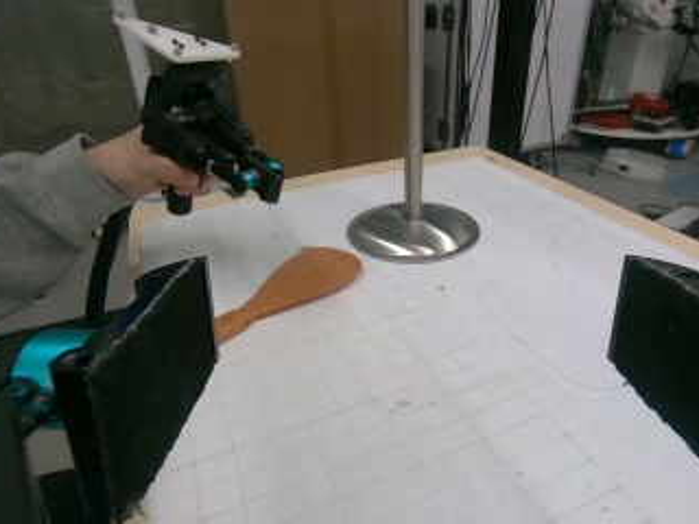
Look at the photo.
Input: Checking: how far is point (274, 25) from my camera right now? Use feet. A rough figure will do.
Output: 6 ft.
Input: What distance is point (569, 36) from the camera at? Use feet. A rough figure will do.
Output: 8 ft.
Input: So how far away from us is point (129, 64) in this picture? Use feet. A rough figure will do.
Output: 8 ft.
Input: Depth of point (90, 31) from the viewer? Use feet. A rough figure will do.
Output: 8 ft.
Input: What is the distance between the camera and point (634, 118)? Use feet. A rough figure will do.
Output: 9 ft.
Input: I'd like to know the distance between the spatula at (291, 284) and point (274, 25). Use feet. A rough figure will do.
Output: 6 ft.
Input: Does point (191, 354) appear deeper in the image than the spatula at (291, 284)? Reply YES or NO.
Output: NO.
